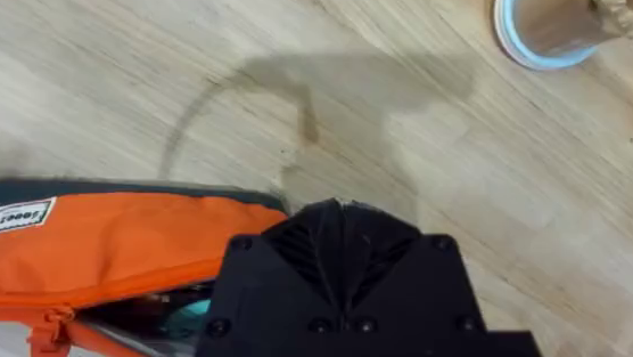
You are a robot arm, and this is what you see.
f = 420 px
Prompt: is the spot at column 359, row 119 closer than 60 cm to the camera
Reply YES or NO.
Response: YES

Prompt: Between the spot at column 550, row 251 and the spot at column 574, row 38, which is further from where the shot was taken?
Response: spot at column 550, row 251

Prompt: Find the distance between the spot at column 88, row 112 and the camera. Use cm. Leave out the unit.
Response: 28.4

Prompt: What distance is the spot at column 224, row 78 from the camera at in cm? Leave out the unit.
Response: 28.6

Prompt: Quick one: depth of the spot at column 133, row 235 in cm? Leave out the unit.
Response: 22.6

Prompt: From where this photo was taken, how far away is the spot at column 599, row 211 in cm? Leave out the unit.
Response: 32.0

